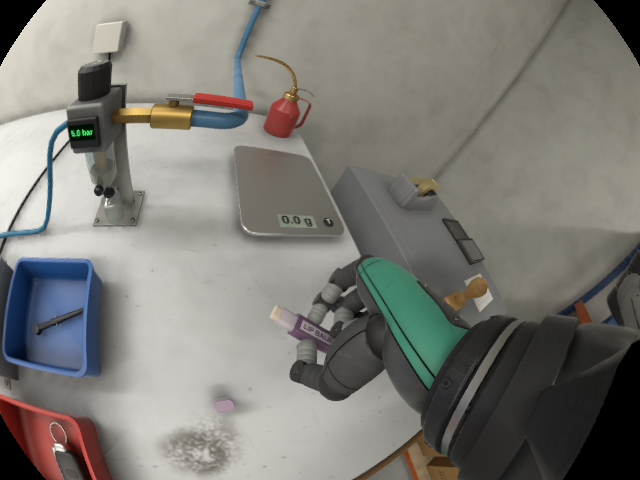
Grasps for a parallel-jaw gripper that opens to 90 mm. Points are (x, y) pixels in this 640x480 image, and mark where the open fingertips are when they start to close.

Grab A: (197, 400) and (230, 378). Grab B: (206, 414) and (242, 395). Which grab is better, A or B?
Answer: B

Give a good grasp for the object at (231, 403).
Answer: [[218, 387], [229, 420]]

